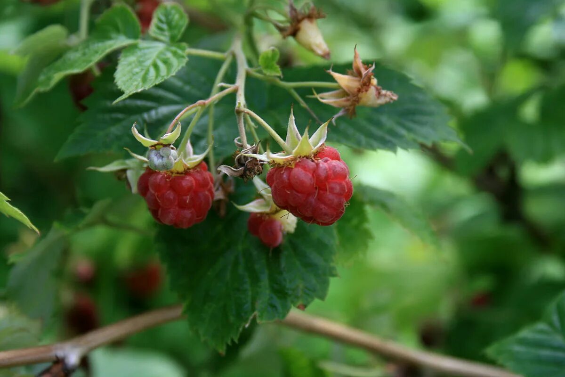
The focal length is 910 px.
Need depth of the red raspberry located at 313,186 from the camera. Answer: 182 millimeters
What distance is the withered flower located at 356,89 from the camera at? Answer: 203 millimeters
Distance of the spot at 280,179 from the lens? Answer: 184 millimeters
How far does the fruit stalk located at 240,87 lie from the point of view of this shot? Answer: 202 millimeters
Along the viewing direction, how far away is the spot at 302,146? Answer: 185 millimeters
What distance separates the spot at 280,179 from the withered flower located at 356,89? Answer: 32 millimeters
I'd like the distance from the camera to the spot at 234,296. Answer: 210 millimeters
